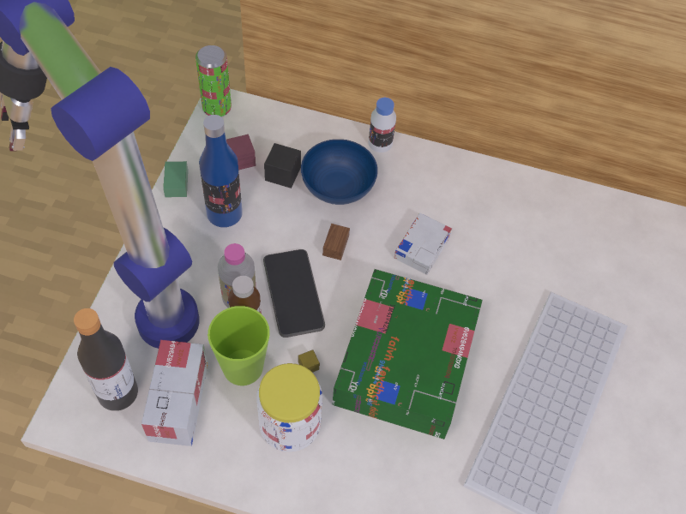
Prompt: checking depth order, the surface at column 612, row 77 or the cube near column 309, row 361 nearer the camera?
Response: the cube near column 309, row 361

Prompt: In terms of distance to the camera, which is greater: the box near column 407, row 354 or the surface at column 364, row 110?
Response: the surface at column 364, row 110

Prompt: At what distance from the camera does the block near column 335, row 242 appear?
Response: 4.7 ft

Prompt: Guess how far the cup near column 239, row 342 is from the lens.
Response: 4.3 ft

